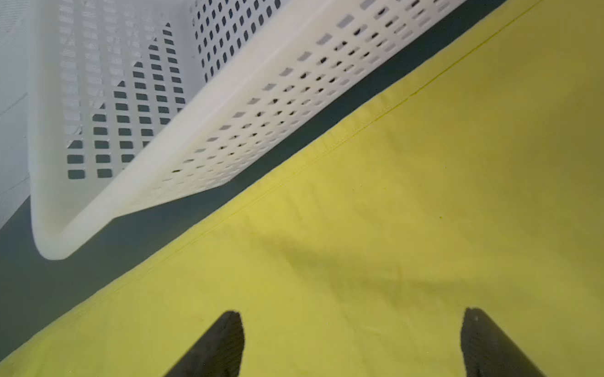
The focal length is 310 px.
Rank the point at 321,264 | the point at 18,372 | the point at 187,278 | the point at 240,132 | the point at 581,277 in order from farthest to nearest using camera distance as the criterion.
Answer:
the point at 18,372 → the point at 187,278 → the point at 321,264 → the point at 240,132 → the point at 581,277

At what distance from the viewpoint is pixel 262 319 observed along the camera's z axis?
0.758 feet

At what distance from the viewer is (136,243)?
356 mm

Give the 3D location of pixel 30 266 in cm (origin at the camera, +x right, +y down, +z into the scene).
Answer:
(-42.2, 11.0, 56.3)

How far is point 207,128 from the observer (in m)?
0.124

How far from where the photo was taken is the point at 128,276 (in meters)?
0.360

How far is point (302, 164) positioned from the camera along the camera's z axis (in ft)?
0.704

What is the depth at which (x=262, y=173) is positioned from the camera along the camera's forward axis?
239 mm

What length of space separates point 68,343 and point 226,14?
41.9 cm

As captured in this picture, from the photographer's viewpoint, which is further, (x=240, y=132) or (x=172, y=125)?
(x=240, y=132)

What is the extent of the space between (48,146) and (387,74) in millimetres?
229

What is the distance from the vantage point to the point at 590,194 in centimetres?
11.4

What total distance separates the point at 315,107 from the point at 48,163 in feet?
0.589

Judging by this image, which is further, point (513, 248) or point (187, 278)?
point (187, 278)

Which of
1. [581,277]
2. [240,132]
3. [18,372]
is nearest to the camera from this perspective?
[581,277]

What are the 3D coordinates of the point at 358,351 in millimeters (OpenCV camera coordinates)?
(34, 85, 180)

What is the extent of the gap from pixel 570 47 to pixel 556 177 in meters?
0.056

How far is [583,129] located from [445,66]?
0.070 metres

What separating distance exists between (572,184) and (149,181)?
0.185 metres

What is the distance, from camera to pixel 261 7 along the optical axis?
9.64 inches

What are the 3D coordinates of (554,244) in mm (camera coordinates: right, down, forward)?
(109, 23, 122)

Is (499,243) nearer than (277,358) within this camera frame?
Yes

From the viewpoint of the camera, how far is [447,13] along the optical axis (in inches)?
5.77
